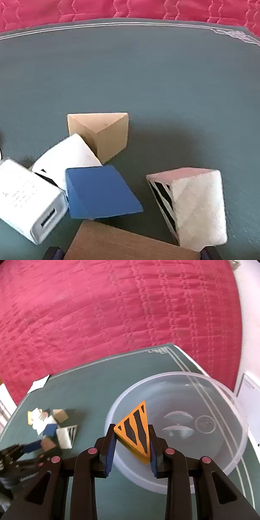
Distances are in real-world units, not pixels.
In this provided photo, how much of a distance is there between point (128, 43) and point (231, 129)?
20.5 cm

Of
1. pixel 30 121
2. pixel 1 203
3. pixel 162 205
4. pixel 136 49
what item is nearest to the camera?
pixel 1 203

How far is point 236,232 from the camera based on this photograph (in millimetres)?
134

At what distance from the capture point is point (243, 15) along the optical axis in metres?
0.515

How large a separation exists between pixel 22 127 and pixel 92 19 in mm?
320

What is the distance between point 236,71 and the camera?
31.1cm

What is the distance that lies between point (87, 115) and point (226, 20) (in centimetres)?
49.1

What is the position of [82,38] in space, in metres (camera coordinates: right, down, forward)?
(-0.068, -0.138, 0.364)

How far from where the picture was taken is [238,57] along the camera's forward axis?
0.357 m

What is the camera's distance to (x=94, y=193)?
0.412ft

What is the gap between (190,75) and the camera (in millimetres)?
286

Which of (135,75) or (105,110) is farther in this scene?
(135,75)

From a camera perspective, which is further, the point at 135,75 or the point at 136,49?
the point at 136,49

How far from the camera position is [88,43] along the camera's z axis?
34.7cm

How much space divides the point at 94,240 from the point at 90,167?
0.139 feet

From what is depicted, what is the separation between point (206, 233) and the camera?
122mm

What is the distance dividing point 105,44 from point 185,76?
0.129 m

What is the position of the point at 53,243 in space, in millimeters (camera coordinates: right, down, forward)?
(-41, 59, 124)

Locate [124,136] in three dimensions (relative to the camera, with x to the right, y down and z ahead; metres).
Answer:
(-0.004, 0.004, 0.175)

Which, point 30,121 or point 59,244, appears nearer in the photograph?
point 59,244

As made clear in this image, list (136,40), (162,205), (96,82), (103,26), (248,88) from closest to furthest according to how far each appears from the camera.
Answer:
(162,205), (96,82), (248,88), (136,40), (103,26)

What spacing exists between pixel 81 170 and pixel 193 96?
0.151 meters

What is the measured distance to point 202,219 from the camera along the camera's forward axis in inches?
4.85
